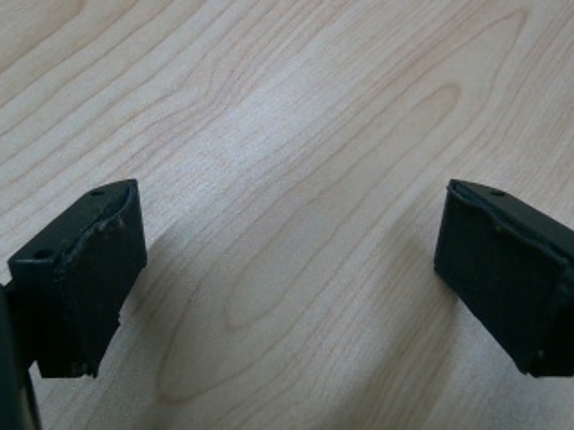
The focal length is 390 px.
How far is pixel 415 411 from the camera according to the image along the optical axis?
0.294ft

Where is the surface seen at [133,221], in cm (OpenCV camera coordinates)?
(-3.4, 0.1, 8.5)

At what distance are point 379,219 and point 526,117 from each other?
0.062 m

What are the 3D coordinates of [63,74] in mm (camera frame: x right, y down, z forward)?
(-74, -47, 125)

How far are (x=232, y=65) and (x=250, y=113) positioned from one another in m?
0.021

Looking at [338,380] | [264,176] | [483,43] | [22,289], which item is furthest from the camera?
[483,43]

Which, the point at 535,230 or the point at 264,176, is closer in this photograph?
the point at 535,230

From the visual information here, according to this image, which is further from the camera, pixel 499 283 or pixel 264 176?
pixel 264 176

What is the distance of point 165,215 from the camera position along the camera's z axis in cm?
10.6

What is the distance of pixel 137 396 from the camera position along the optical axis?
87 millimetres

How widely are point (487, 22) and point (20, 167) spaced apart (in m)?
0.164

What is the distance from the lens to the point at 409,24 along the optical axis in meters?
0.142

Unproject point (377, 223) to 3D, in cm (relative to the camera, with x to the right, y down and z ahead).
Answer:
(2.5, 0.2, 10.9)

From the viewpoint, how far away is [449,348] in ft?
0.314

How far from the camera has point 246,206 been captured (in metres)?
0.108

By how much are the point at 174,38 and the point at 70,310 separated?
0.106 m

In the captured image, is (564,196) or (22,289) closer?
(22,289)

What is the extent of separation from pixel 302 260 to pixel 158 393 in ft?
0.154

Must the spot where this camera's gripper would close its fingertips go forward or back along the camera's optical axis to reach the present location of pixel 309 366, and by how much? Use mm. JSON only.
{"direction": "back", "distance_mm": 20}

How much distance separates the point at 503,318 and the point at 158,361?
0.245 ft

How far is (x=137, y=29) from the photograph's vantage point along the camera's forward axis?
13.5 cm

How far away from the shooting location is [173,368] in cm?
9.0

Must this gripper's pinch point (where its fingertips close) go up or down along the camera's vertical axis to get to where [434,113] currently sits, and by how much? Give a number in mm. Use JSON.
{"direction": "up", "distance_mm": 34}

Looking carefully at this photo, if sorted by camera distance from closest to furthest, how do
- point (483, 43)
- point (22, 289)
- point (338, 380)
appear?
point (22, 289), point (338, 380), point (483, 43)

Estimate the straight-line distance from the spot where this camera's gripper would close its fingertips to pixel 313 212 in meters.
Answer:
0.006

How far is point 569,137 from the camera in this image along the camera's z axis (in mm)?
125

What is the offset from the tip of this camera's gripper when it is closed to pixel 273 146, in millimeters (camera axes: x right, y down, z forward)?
(-7, -23, 5)
